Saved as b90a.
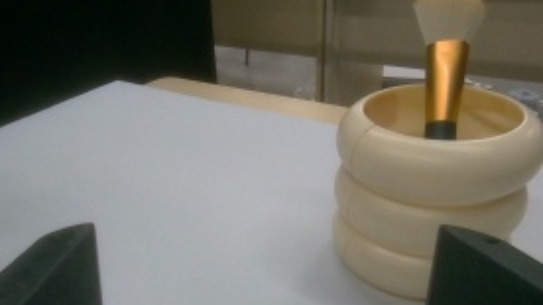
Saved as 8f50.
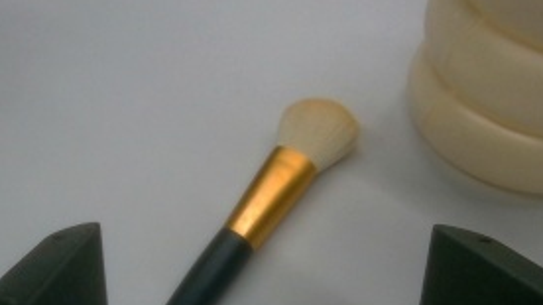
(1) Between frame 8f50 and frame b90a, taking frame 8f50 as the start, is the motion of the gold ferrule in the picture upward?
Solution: Yes
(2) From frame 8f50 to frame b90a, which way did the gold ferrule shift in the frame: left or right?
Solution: Right
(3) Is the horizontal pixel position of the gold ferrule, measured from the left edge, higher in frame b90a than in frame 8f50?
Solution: Yes
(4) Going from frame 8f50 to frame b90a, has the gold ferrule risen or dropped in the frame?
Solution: Risen
